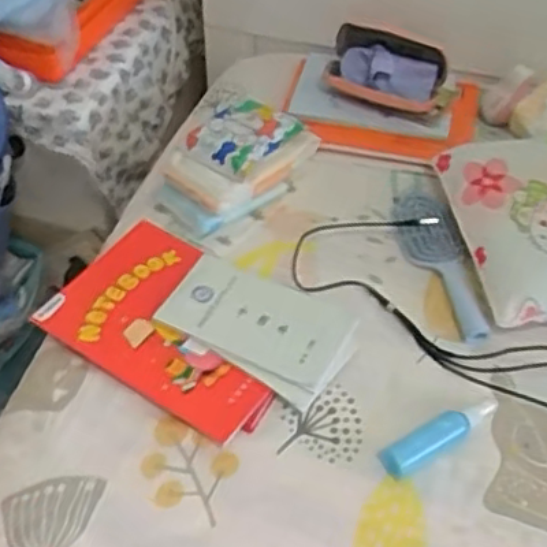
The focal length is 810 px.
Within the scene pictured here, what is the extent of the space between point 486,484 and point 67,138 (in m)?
0.679

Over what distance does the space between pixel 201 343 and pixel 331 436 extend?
16.1 centimetres

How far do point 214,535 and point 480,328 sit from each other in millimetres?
357

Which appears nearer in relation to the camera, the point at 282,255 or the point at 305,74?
the point at 282,255

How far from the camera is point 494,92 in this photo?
1.121 metres

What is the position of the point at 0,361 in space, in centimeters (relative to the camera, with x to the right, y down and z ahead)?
(-41.6, 13.4, 123.0)

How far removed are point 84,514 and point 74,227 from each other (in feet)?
1.983

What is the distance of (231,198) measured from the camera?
3.082 ft

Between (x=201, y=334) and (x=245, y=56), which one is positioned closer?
(x=201, y=334)

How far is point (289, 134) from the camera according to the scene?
0.996m

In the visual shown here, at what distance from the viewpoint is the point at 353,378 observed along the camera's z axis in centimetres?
83.0

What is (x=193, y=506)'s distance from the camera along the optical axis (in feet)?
2.393

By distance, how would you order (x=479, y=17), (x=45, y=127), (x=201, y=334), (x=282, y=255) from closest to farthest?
(x=201, y=334)
(x=282, y=255)
(x=45, y=127)
(x=479, y=17)

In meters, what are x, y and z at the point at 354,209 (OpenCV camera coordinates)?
(0.100, -0.079, 1.001)

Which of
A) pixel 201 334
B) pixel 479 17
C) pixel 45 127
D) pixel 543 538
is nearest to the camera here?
pixel 543 538

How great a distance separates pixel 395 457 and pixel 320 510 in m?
0.086

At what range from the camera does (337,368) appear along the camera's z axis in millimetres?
817

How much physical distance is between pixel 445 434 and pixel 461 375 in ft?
0.303

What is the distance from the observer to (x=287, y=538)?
71.2 cm

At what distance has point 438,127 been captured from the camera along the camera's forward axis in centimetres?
106.7

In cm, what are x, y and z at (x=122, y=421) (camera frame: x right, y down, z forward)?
(-14.7, 14.5, 78.8)

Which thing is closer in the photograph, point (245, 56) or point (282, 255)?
point (282, 255)

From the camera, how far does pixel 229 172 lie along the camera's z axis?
95.2 cm
